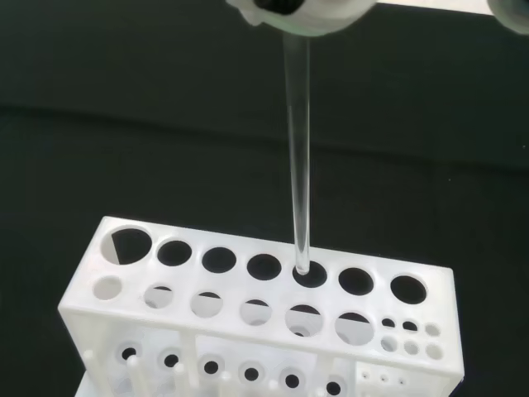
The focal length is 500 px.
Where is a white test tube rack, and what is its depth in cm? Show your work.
Position in the image: (249, 330)
Edges: (59, 306), (456, 306)
Span in pixels = 456 - 59 = 397 px
Physical span ≈ 22.9 cm
Depth = focal length · physical span / span in pixels = 500 · 22.9 / 397 = 28.8 cm
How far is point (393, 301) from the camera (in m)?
0.299
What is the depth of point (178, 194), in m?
0.467
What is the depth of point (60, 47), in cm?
62.5
